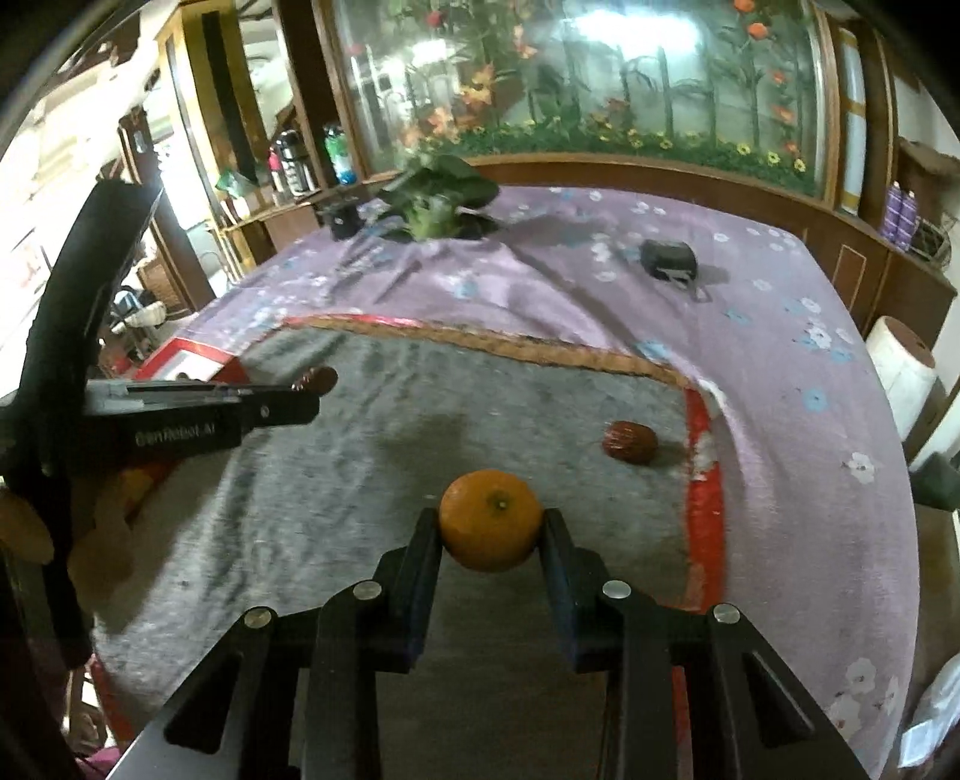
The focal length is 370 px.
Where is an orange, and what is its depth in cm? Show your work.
Pixel: (491, 518)
Edges: (439, 521), (542, 521)
Span in the image = 542 - 439 = 103 px
True span ~ 3.1 cm
Distance from the camera = focal length * true span / span in the image = 370 * 3.1 / 103 = 11.1 cm
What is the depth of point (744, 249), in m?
0.322
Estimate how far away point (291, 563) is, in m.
0.159
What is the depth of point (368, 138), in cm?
115.6
